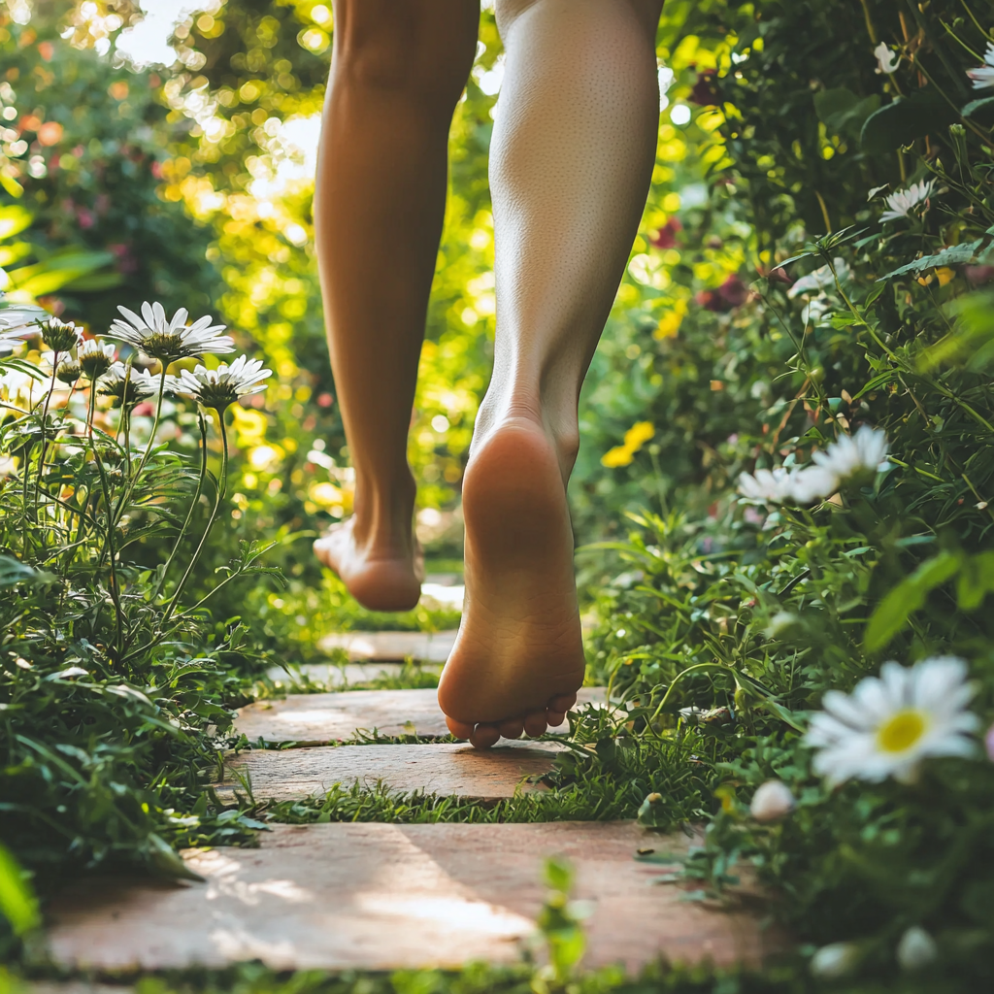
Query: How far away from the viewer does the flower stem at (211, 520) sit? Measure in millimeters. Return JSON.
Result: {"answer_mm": 942}
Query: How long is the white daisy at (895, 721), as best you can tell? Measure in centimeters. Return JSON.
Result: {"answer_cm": 8}
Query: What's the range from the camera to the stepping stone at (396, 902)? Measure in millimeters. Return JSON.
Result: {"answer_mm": 775}
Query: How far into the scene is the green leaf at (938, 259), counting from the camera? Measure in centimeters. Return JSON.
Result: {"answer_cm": 94}
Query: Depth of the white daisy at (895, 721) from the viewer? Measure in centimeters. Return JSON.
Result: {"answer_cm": 68}
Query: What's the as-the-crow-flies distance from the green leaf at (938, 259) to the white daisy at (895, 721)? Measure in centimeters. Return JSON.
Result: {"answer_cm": 39}
